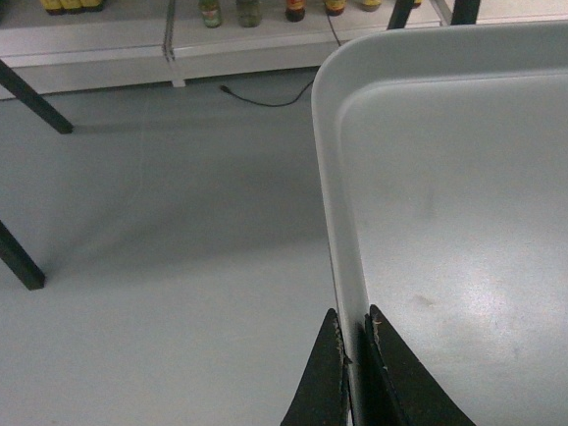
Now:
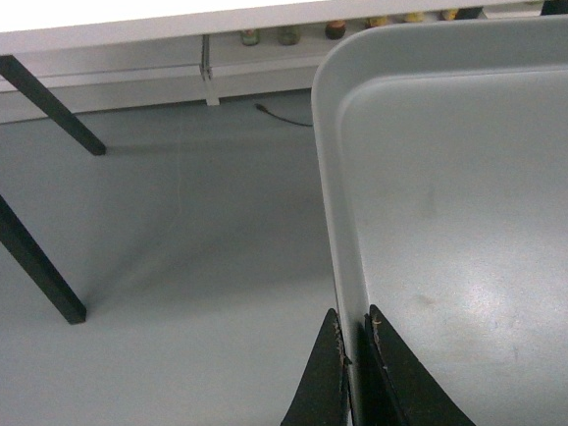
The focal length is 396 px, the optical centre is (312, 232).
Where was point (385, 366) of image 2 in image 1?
on the gripper
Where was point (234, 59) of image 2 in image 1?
[197, 40]
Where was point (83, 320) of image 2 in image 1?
[42, 286]
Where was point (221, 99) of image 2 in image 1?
[186, 81]
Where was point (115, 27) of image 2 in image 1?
out of view
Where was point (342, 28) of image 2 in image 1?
[301, 11]
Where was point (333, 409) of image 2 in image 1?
on the gripper
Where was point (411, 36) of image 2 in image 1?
moved
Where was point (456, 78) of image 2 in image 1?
moved
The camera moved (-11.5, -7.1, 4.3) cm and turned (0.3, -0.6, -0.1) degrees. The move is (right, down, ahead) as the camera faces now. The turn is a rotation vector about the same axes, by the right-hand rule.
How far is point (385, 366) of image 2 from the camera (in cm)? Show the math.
Same point in image 1: it moves with the camera, so can't triangulate
Estimated depth: about 7.7 cm
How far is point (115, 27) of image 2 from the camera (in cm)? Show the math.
Same point in image 1: out of view, so can't triangulate
Estimated depth: about 37.1 cm
